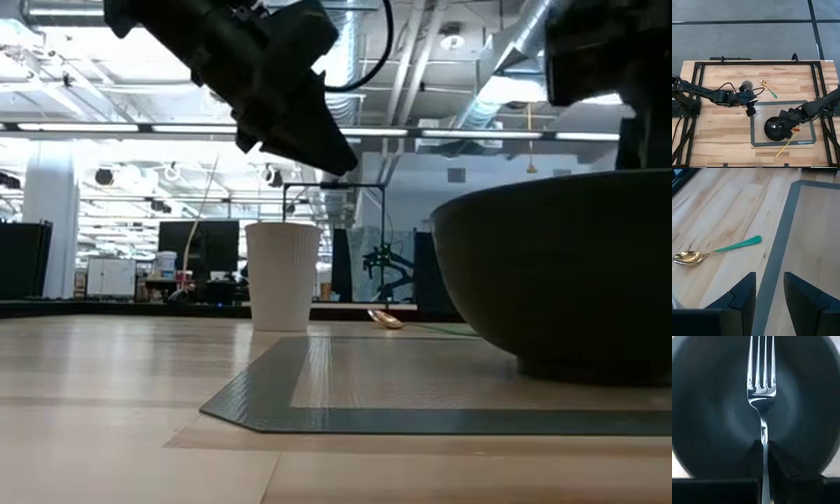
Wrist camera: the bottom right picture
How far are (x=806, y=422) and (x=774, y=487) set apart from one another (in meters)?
0.09

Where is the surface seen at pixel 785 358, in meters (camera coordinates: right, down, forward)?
(0.029, -0.062, 0.151)

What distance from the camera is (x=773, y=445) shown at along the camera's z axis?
0.310ft

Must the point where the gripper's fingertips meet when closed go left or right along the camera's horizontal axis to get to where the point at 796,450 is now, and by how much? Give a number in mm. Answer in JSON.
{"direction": "right", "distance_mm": 33}

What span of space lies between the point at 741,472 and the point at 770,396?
2.93 inches

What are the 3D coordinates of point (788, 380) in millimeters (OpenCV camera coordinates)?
(34, -41, 159)

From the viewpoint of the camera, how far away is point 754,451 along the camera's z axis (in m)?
0.09

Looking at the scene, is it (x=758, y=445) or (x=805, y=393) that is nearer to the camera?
(x=758, y=445)

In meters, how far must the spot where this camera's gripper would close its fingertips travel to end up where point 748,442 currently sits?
0.07

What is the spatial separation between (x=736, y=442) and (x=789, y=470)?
0.396 ft

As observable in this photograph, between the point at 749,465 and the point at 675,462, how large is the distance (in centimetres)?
20.4

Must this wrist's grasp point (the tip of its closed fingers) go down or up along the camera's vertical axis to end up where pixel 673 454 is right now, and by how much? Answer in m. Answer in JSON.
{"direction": "down", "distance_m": 0.034}

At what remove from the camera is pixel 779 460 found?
7.4 cm

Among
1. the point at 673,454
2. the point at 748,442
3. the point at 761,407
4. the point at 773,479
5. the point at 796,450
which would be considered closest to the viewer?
the point at 773,479

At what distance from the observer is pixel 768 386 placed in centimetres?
12.2

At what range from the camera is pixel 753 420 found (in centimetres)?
17.9

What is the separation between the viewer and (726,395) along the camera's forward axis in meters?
0.18

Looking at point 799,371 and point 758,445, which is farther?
point 799,371

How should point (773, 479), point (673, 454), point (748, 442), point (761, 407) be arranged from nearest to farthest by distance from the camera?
1. point (773, 479)
2. point (761, 407)
3. point (748, 442)
4. point (673, 454)

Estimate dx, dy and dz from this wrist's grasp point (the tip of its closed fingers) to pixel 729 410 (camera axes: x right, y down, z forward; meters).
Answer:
(-0.039, -0.030, 0.076)

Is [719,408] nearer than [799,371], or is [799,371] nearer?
[799,371]

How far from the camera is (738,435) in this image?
7.14 inches

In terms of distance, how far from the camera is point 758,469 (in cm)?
6.5

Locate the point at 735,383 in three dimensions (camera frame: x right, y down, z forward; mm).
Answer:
(-25, -45, 183)

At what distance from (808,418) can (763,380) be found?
6.4cm

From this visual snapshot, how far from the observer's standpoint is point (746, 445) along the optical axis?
17.7cm

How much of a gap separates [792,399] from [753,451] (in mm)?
95
